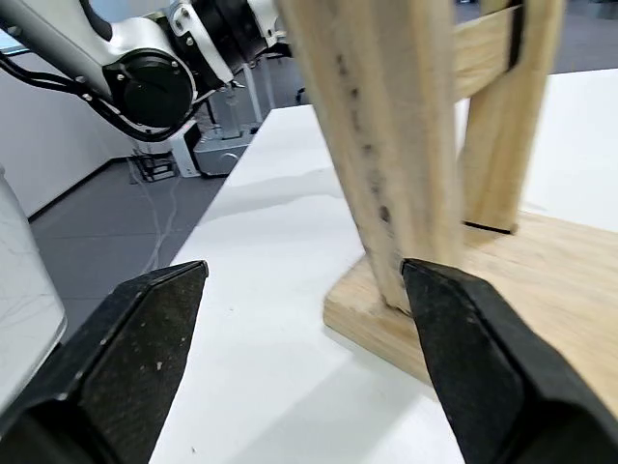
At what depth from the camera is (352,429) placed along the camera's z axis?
141 millimetres

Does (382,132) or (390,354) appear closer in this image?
(382,132)

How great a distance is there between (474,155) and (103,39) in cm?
29.1

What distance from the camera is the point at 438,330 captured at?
75 mm

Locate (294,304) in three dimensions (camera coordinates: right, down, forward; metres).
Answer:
(-0.007, 0.038, 0.205)

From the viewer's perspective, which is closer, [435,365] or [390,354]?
[435,365]

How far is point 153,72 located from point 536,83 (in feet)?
0.877

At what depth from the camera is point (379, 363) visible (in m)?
0.164

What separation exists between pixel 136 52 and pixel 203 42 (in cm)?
5.3

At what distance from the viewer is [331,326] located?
0.185 m

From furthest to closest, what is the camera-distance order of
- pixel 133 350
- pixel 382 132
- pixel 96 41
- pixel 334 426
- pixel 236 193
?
pixel 236 193, pixel 96 41, pixel 334 426, pixel 382 132, pixel 133 350

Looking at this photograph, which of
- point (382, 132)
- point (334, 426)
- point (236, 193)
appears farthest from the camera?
point (236, 193)

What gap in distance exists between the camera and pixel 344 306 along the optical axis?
17.3 cm

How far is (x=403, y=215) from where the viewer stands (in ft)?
0.398

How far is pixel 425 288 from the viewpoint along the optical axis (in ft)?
0.274

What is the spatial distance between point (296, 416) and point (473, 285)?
119mm

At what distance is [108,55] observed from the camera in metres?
0.233

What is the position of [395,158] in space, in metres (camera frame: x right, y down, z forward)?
(0.033, -0.034, 0.108)

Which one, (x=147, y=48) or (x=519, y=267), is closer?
(x=519, y=267)

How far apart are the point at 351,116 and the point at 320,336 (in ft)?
0.420

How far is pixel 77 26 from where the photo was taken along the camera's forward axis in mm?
213

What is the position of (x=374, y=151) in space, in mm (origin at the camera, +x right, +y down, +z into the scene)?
(26, -37, 110)

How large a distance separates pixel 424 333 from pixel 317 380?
9.5 cm
